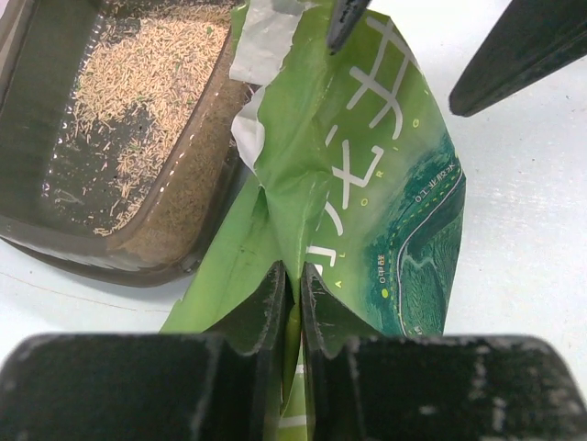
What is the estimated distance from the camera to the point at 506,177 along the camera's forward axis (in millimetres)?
299

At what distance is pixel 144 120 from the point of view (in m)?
0.377

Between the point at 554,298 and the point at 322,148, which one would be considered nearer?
the point at 322,148

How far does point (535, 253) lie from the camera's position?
0.288 m

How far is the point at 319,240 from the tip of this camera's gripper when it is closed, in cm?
1.8

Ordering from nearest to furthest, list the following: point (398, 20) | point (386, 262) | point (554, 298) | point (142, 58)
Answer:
1. point (386, 262)
2. point (554, 298)
3. point (398, 20)
4. point (142, 58)

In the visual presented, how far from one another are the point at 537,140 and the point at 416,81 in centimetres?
21.3

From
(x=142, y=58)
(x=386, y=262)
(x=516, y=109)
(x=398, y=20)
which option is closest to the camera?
(x=386, y=262)

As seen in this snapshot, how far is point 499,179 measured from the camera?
0.300m

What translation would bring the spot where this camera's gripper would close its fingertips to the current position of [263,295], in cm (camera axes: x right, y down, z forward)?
(-0.8, 0.4, -4.0)

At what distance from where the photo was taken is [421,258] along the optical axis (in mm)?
212

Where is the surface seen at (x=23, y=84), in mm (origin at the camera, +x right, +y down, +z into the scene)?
(-266, -135, 345)

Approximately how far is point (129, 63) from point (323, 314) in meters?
0.400

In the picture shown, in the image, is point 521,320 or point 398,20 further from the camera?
point 398,20

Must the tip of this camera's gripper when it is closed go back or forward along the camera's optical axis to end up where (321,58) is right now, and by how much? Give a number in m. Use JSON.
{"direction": "back", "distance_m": 0.025}

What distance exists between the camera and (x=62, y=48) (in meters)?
0.372

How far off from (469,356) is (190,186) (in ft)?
0.828

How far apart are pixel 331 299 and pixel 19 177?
39.7 cm

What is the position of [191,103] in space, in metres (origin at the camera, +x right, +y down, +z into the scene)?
(-0.107, -0.121, 0.361)

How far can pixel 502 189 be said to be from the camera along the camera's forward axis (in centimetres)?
29.9

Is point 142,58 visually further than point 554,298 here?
Yes

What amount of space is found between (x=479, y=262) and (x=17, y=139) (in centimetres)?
45.0

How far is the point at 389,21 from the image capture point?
131 mm

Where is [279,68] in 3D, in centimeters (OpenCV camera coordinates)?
(-0.6, -5.6, 13.0)

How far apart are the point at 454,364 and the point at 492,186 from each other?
311 millimetres

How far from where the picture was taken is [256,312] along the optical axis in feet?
0.312

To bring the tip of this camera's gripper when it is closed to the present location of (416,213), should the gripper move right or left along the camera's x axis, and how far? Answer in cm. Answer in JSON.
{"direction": "right", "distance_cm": 6.7}
